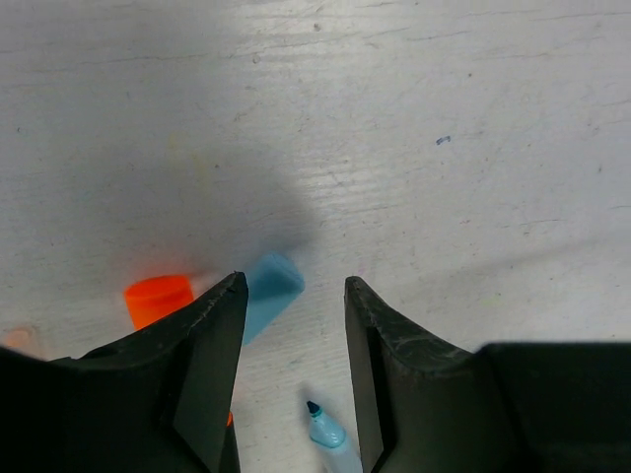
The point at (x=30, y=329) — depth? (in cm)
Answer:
approx. 16 cm
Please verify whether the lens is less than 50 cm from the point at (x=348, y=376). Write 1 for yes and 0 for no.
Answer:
1
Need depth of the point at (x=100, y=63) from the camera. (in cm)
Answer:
approx. 13 cm
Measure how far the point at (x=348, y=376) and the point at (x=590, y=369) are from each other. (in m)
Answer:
approx. 0.19 m
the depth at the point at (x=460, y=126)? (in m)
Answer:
approx. 0.17 m
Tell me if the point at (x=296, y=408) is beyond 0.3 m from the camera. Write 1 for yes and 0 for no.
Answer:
0
